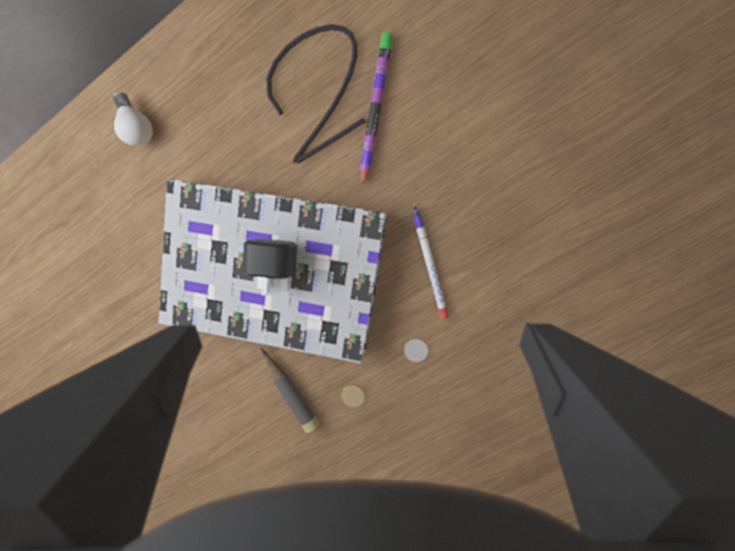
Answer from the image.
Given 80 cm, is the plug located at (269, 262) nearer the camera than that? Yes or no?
yes
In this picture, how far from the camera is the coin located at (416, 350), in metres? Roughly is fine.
That's 0.39 m.
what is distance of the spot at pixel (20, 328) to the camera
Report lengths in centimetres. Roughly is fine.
The spot at pixel (20, 328) sits about 45 cm away.
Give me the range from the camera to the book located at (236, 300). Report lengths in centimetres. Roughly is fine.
38 cm or so.
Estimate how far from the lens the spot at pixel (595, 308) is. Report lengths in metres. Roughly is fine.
Maybe 0.37 m.
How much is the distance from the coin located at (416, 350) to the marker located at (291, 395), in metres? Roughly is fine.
Roughly 0.14 m.
